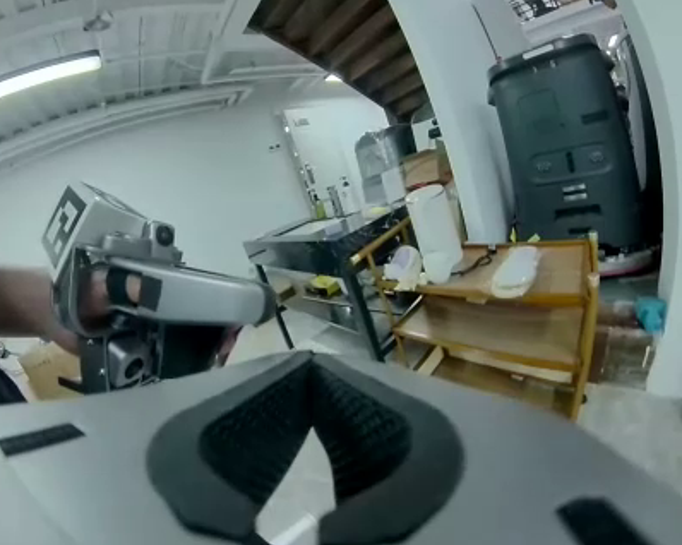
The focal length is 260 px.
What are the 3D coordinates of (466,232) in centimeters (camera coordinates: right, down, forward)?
(64.4, -19.0, 125.2)

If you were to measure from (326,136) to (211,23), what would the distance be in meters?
2.470

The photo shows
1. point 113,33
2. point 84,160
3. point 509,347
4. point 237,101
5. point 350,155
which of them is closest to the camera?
point 509,347

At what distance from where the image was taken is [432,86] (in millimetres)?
983

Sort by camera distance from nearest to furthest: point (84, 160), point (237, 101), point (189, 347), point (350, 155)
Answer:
point (189, 347), point (84, 160), point (237, 101), point (350, 155)

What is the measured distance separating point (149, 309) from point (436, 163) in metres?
1.876

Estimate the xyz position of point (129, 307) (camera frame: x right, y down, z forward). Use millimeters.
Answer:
(-128, 26, 131)

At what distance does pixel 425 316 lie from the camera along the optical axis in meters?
1.048

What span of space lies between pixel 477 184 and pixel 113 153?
362.7 cm

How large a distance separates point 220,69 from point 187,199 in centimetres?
163.9

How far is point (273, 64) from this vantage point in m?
2.562

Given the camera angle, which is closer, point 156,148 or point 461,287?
point 461,287

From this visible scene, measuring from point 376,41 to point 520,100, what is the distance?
1.906 meters

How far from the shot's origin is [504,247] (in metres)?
0.814

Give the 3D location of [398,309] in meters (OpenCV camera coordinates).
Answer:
(0.261, 0.171, 1.186)

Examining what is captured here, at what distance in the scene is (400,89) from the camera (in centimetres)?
259.9

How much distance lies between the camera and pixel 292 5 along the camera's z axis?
1.541 meters

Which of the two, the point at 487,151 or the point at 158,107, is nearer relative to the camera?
the point at 487,151

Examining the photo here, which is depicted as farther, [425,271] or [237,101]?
[237,101]

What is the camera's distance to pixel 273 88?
325.0cm

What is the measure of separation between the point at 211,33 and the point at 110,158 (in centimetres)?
186.9

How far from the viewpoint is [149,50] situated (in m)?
1.519

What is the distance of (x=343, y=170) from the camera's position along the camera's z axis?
403.1cm
